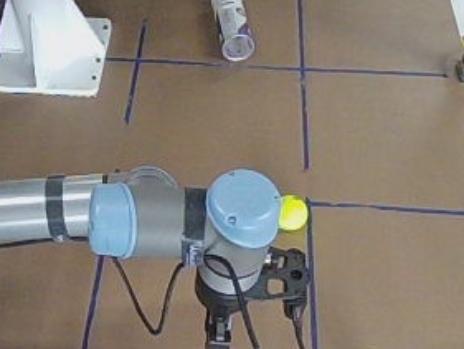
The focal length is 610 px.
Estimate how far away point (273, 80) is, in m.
1.446
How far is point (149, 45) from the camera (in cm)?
151.1
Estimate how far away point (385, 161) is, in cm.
130.2
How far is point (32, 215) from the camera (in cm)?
72.7
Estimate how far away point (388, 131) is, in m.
1.349
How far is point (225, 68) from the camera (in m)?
1.462
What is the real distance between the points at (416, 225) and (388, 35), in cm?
57.2
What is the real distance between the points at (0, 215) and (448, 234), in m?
0.862
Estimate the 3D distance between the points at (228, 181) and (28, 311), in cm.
62.7
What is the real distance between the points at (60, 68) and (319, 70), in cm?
61.6
